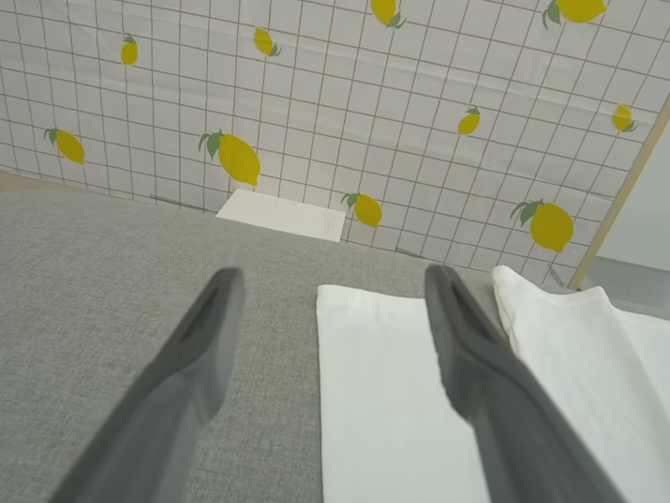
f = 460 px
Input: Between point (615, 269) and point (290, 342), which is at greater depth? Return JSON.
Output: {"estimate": "point (615, 269)"}
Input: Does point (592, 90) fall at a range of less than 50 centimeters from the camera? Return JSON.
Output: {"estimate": false}
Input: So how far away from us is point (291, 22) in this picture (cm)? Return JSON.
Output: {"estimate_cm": 69.3}
